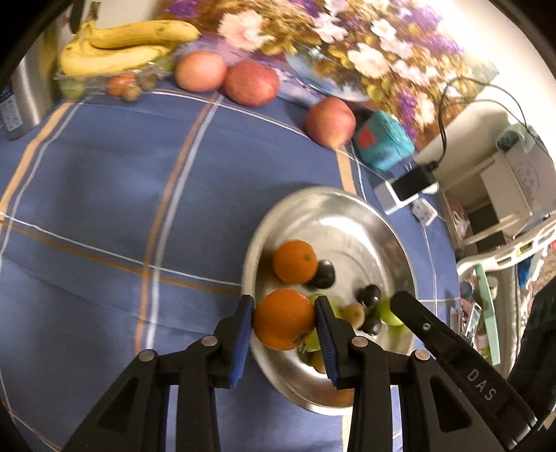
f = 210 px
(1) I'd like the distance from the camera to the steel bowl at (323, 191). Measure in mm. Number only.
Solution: 214
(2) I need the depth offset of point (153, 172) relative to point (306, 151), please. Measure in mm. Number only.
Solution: -101
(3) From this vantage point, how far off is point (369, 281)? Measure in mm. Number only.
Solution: 248
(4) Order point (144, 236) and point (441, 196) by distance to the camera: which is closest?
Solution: point (144, 236)
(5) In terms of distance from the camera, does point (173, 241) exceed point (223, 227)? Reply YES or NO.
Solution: NO
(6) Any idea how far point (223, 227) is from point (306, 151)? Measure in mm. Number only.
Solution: 164
